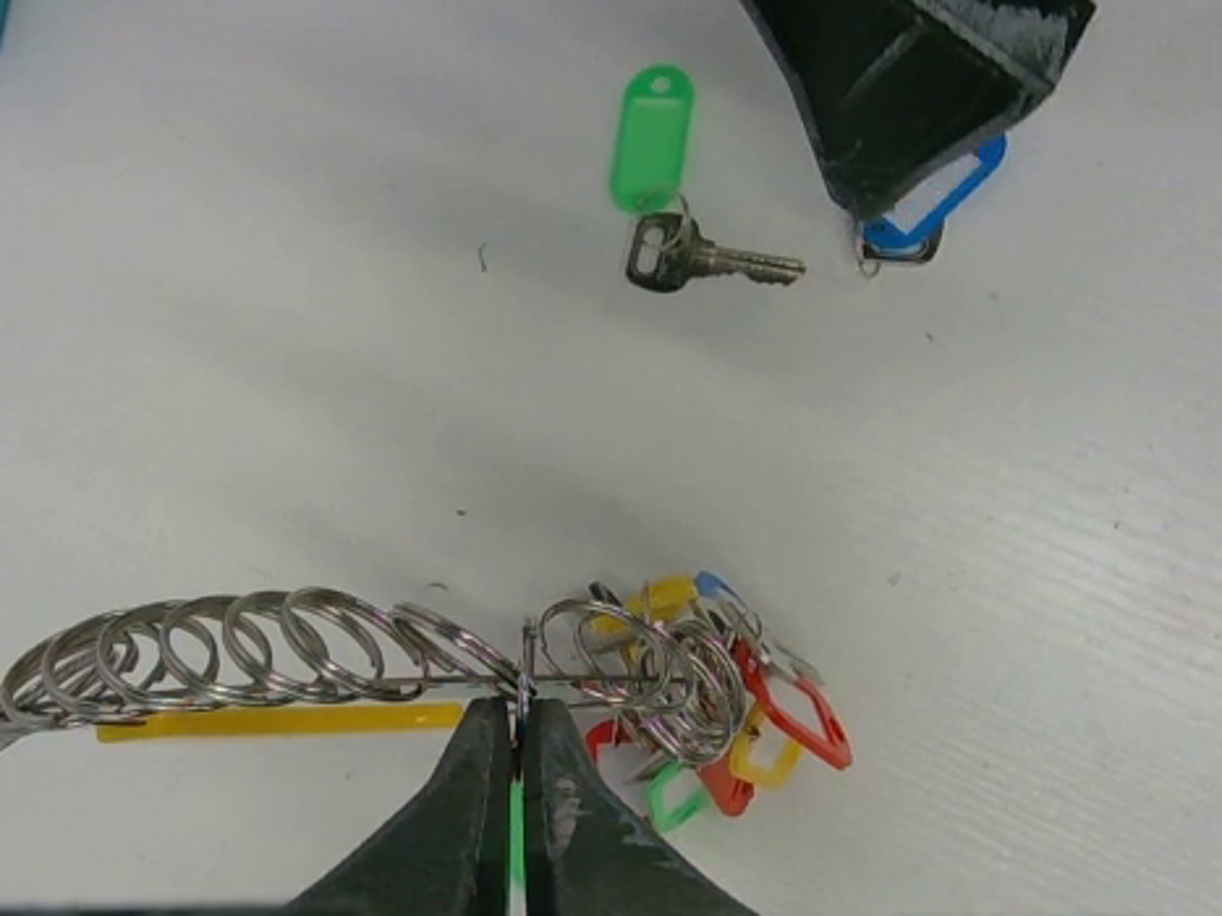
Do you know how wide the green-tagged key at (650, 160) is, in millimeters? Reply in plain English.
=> To fit around the green-tagged key at (650, 160), the fingers should spread 22 mm.
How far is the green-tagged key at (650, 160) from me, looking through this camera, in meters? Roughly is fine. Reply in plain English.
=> From the viewpoint of this photo, the green-tagged key at (650, 160) is 0.31 m away.
